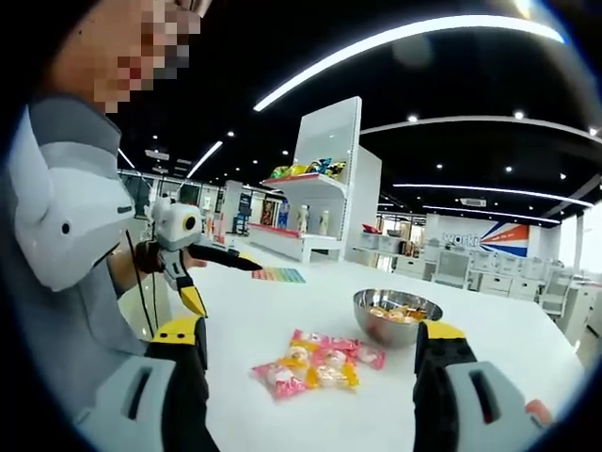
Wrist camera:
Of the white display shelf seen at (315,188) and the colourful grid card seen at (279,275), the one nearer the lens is the colourful grid card.
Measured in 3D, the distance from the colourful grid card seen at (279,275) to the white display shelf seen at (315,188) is 0.780 metres.
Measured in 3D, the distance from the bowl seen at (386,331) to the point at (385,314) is 0.118 metres.
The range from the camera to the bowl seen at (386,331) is 0.293 metres.
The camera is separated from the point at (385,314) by 0.402 metres.
